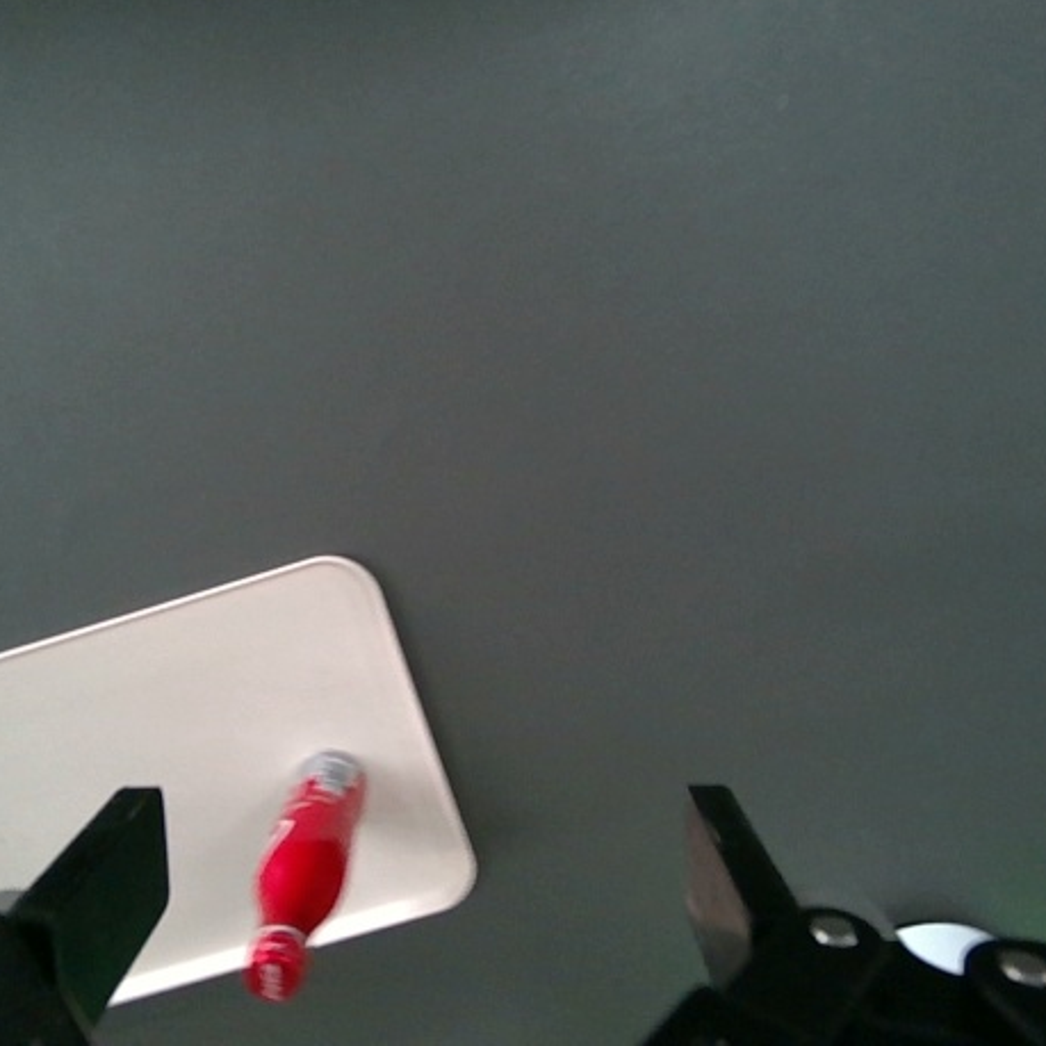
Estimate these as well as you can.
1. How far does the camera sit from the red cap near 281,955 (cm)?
40.3 centimeters
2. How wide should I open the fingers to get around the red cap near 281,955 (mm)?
26 millimeters
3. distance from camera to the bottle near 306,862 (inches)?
17.7 inches
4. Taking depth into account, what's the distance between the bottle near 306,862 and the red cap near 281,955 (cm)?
5.3 centimeters
